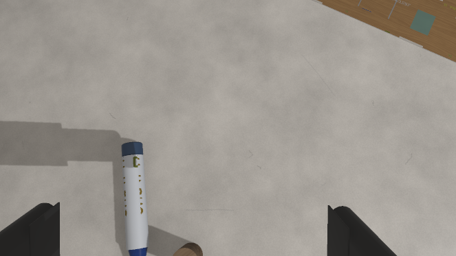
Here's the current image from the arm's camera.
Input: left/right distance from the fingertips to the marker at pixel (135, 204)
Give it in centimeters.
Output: For the marker at pixel (135, 204): 5.6 centimeters left.
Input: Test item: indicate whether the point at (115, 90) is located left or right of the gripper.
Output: Easy: left.
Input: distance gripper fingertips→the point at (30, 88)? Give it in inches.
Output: About 10.2 inches straight-line.
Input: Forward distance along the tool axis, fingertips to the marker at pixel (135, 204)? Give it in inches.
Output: Still 5.2 inches.
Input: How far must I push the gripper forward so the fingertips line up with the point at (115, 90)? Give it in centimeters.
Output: Roughly 18.6 centimeters.
